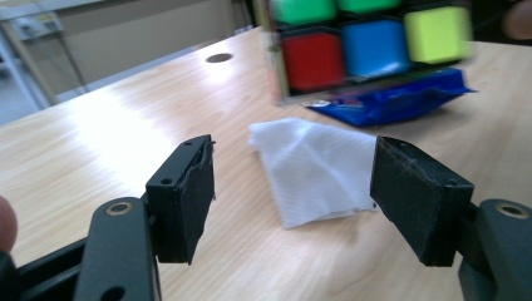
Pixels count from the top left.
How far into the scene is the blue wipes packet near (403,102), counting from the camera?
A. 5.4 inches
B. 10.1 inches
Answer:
B
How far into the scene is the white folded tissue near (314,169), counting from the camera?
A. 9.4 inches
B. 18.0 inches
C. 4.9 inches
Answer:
A
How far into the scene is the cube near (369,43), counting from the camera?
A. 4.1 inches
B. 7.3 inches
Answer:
A
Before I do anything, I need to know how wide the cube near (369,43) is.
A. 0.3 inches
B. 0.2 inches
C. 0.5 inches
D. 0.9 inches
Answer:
D
